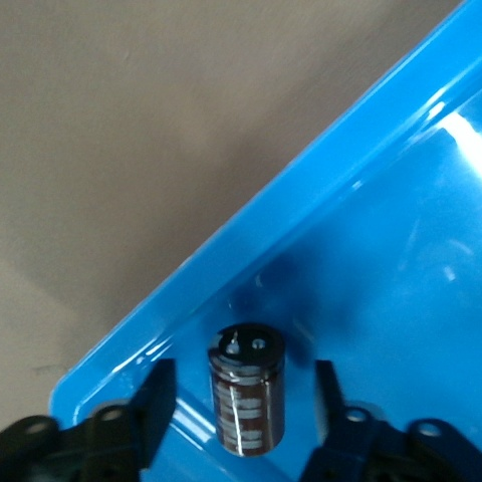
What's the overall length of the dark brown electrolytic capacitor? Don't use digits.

five centimetres

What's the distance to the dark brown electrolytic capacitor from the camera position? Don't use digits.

thirteen centimetres

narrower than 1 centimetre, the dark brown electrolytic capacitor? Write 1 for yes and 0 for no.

0

